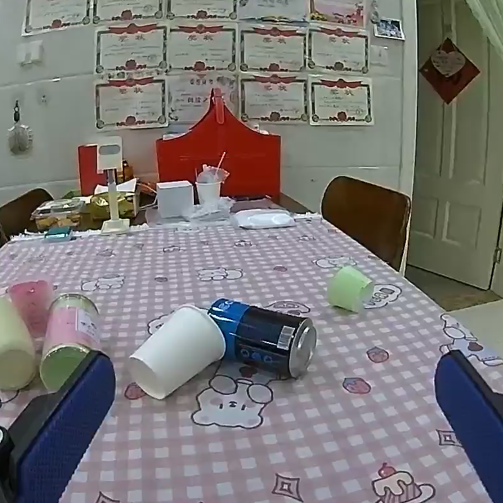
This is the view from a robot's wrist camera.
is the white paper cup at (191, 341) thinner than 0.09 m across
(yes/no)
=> Yes
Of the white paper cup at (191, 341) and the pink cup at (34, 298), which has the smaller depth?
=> Of the white paper cup at (191, 341) and the pink cup at (34, 298), the shallower in depth is the white paper cup.
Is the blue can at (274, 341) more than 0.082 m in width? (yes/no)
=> No
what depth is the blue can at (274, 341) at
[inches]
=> Measured from the camera, the blue can at (274, 341) is 15.4 in away.
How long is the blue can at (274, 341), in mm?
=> Tip to tip, the blue can at (274, 341) measures about 100 mm.
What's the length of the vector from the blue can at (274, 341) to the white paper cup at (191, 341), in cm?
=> Going straight from the blue can at (274, 341) to the white paper cup at (191, 341) covers 8.3 cm.
